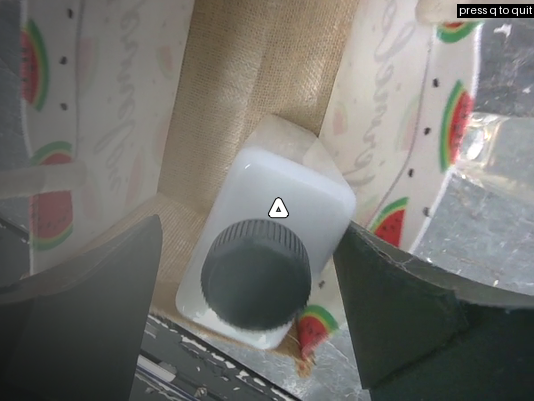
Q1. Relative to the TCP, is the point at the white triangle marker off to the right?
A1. Yes.

